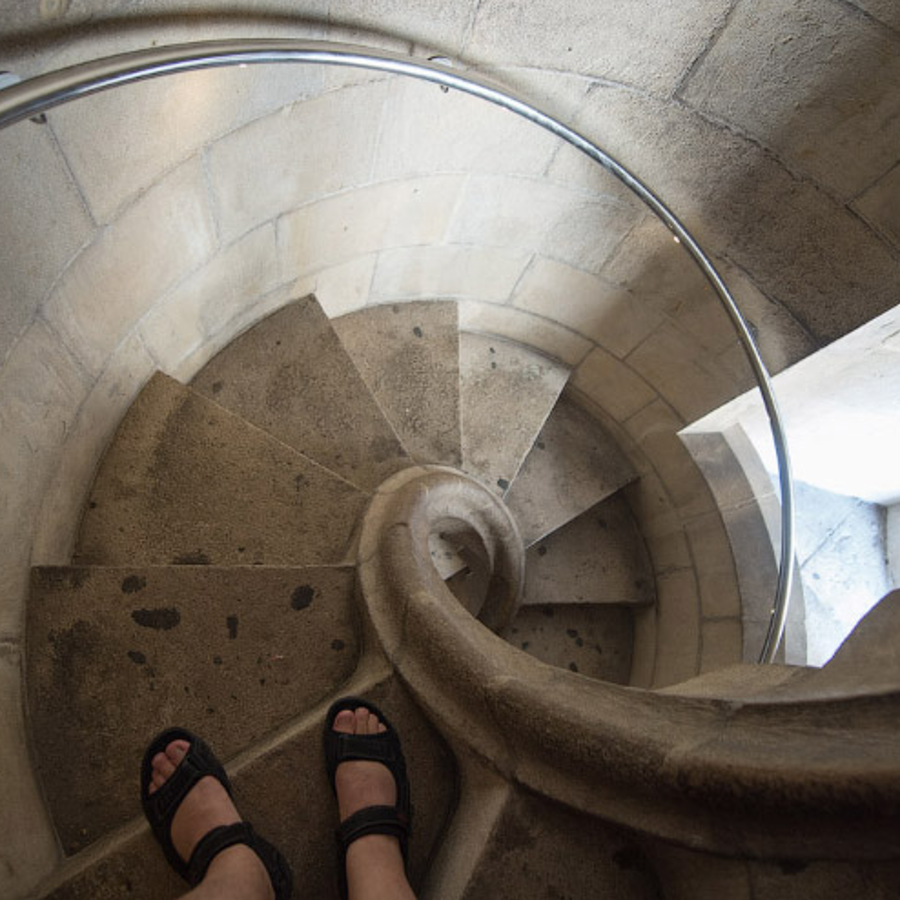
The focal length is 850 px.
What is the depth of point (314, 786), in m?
1.106
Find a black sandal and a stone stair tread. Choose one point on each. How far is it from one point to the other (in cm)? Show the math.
Black sandal: at (374, 755), depth ~ 109.9 cm
Stone stair tread: at (170, 671), depth ~ 119.1 cm
Gap across the image ~ 30.7 cm
Depth gap = 119.1 - 109.9 = 9.2 cm
Total distance = sqrt(gap across the image**2 + depth gap**2) = sqrt(30.7**2 + 9.2**2) = 32.0 cm
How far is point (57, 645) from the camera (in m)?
1.170
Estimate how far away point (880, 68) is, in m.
1.217
